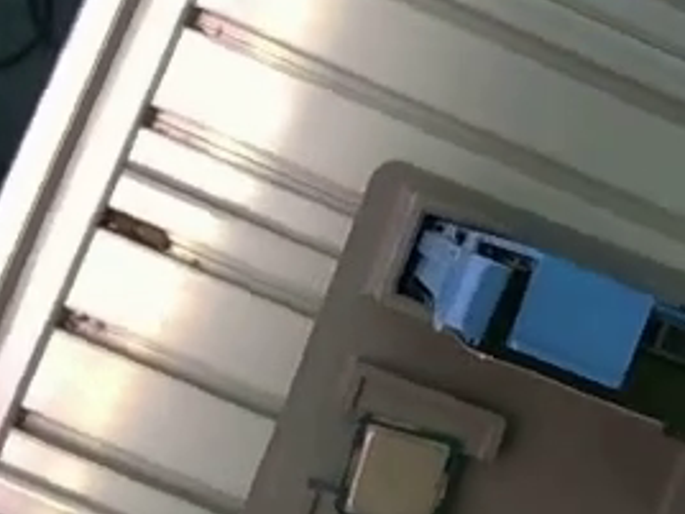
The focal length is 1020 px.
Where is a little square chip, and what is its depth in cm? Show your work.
Location: (397, 474)
Edges: (351, 465), (444, 492)
Apparent size = √((444 − 351)² + (492 − 465)²) = 97 px
Actual size ≈ 3.4 cm
Distance = focal length × actual size / apparent size = 1020 × 3.4 / 97 = 35.8 cm
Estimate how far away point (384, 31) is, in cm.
37.3
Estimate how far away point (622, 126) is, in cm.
37.5
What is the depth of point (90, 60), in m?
0.369
